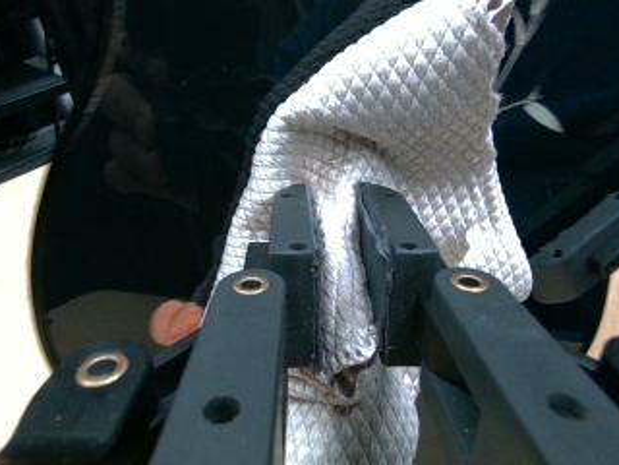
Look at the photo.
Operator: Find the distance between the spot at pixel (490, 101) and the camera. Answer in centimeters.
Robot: Approximately 10.2 cm
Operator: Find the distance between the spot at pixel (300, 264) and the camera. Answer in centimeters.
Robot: Approximately 7.8 cm
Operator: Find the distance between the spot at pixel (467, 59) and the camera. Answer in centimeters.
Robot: Approximately 9.7 cm
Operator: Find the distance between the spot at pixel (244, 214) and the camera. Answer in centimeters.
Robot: Approximately 11.2 cm
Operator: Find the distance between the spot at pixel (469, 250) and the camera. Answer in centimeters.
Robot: Approximately 11.2 cm
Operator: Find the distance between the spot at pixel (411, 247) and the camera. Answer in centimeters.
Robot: Approximately 8.1 cm
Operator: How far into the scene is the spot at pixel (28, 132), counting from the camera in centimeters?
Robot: Approximately 183.9 cm
